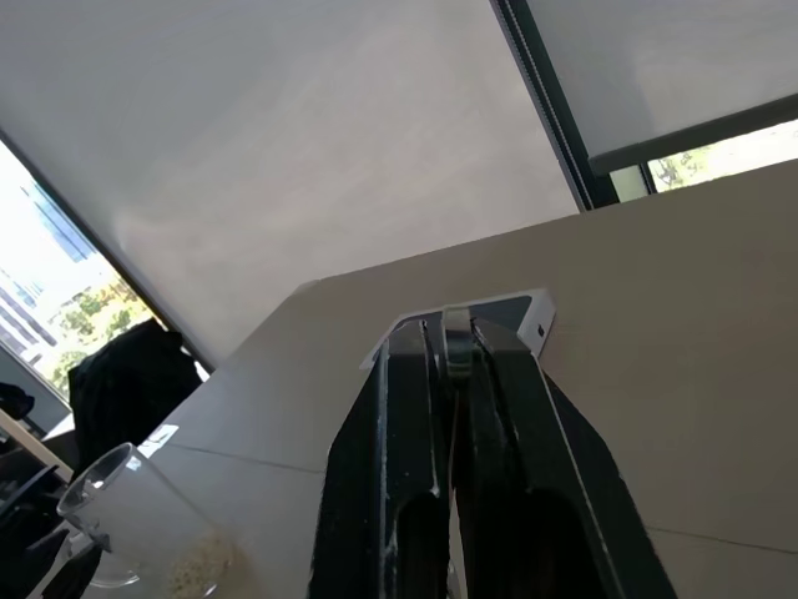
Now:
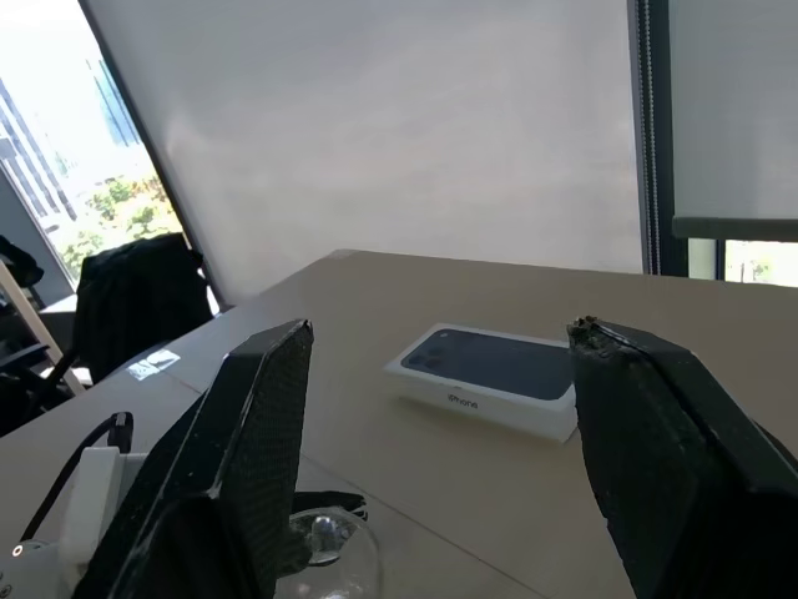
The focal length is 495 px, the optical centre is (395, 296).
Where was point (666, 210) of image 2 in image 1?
[580, 154]
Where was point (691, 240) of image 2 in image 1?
[612, 173]
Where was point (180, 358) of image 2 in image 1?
[178, 427]
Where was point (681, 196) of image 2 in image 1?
[588, 139]
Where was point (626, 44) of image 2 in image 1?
[494, 20]
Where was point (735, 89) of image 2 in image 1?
[597, 30]
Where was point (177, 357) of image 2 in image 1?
[176, 427]
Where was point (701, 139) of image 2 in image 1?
[586, 82]
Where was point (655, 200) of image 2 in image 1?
[567, 148]
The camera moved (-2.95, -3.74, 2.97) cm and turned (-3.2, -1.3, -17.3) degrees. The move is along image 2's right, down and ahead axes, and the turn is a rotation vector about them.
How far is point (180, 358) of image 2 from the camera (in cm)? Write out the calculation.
Match in image 1: (178, 427)
Lens distortion: small
With the camera's turn undone = (178, 427) rotated by (3.2, 1.3, 17.3) degrees = (169, 330)
Parallax in y = 330 − 358 = -28 px
Pixels from centre = 330 − 296 = 34 px
Depth = (focal length × move down − pixels from centre × move ahead) / parallax = (495 × (-3.74) − 34 × 2.97) / (-28) = (-1851.3 − 100.98) / (-28) = -1952.28 / (-28) = 69.7 cm
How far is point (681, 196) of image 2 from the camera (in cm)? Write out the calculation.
Match in image 1: (588, 139)
Lens distortion: small
With the camera's turn undone = (588, 139) rotated by (3.2, 1.3, 17.3) degrees = (647, 175)
Parallax in x = 647 − 681 = -34 px
Pixels from centre = 647 − 395 = 252 px
Depth = (focal length × move right − pixels from centre × move ahead) / parallax = (495 × (-2.95) − 252 × 2.97) / (-34) = (-1460.25 − 748.44) / (-34) = -2208.69 / (-34) = 65.0 cm
